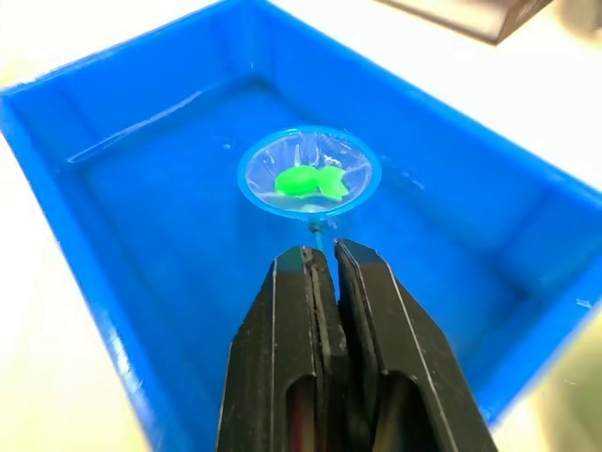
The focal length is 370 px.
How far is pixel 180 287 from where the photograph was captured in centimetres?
20.6

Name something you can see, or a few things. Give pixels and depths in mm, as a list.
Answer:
- green toy fish (310,183): 197 mm

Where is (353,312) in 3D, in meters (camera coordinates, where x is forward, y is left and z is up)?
(0.067, -0.010, -0.016)

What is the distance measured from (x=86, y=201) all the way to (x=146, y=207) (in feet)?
0.135

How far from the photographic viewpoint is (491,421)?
0.105 meters

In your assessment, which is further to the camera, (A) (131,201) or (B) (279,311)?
(A) (131,201)

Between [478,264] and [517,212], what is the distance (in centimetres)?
3.4

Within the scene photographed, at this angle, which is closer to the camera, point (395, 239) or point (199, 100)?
point (395, 239)

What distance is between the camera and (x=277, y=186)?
196mm

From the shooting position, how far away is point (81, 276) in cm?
14.4

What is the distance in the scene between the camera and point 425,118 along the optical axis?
0.206 m

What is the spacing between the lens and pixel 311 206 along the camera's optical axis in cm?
19.3

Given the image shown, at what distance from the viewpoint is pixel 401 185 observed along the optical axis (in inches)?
9.14

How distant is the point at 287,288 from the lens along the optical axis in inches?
2.76

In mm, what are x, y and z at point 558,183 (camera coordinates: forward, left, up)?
(162, -116, 18)

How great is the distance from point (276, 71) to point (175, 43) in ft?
0.258

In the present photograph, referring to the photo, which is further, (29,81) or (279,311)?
(29,81)

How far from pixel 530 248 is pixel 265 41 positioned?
235 millimetres
